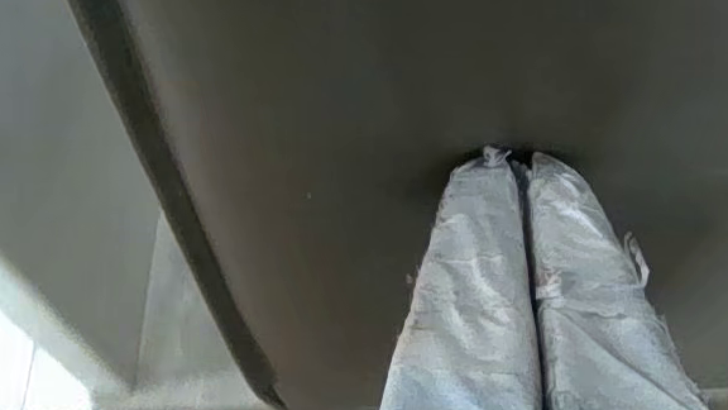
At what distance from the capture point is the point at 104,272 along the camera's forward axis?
709mm

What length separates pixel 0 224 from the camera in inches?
20.41

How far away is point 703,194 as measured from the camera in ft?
0.485

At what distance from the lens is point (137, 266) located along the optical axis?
0.809 metres

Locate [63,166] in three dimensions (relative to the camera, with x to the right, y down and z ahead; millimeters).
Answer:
(-217, -28, 621)

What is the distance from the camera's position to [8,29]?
532 mm

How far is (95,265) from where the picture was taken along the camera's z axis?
2.258ft

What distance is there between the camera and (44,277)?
58.8cm

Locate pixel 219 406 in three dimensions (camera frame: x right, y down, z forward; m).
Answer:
(-0.135, 0.190, 0.785)

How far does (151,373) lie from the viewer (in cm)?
80.1

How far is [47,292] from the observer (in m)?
0.592
